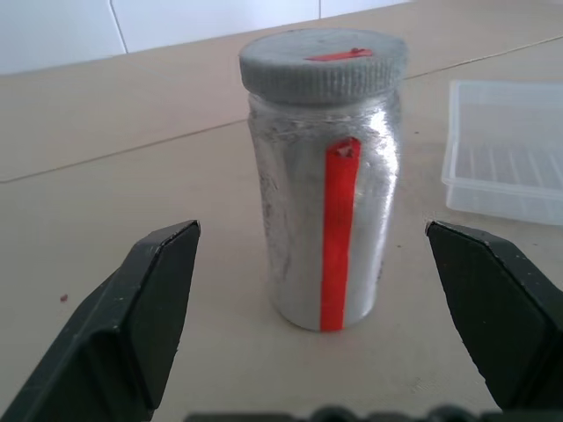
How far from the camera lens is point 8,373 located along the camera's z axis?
0.472 feet

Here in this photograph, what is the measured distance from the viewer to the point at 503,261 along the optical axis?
0.235ft

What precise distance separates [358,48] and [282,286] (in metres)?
0.092

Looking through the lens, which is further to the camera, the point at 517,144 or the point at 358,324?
the point at 517,144

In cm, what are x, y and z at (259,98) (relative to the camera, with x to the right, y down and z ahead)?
(-0.7, -3.3, 9.8)

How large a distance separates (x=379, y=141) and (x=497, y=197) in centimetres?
12.6

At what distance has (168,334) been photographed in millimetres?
76

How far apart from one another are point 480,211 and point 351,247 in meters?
0.120

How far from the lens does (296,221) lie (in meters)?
0.116

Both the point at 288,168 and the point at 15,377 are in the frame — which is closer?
the point at 288,168

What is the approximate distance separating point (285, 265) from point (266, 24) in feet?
2.183

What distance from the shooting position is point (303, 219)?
11.4cm

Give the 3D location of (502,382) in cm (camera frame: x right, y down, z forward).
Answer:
(4.5, 3.5, 7.0)

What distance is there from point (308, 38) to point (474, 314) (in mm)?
92

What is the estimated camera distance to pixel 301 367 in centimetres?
13.7

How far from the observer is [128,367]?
2.45 inches

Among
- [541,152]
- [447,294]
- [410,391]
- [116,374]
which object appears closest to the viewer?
[116,374]

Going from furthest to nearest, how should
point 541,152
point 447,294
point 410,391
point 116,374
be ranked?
point 541,152 → point 410,391 → point 447,294 → point 116,374

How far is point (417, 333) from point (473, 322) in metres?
0.071

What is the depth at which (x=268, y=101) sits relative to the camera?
0.096 meters

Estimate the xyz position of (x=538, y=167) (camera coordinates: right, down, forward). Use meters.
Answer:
(0.174, -0.030, 0.232)

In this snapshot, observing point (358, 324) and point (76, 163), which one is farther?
point (76, 163)

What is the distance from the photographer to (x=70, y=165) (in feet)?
0.954
